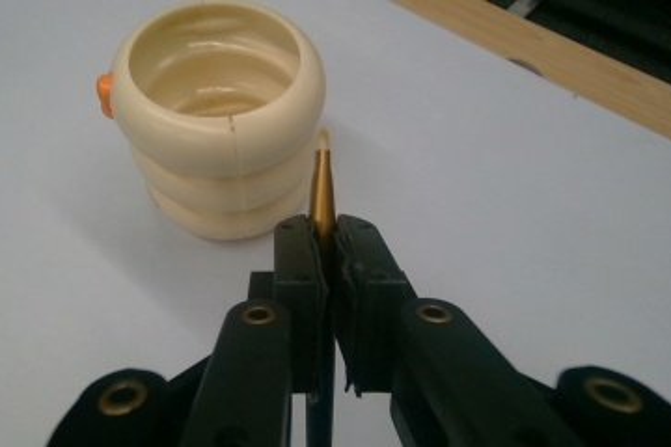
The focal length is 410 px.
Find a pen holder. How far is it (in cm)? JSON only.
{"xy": [211, 90], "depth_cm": 24.9}
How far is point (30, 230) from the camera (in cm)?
24.8
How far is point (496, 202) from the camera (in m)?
0.28
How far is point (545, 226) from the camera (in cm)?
26.8
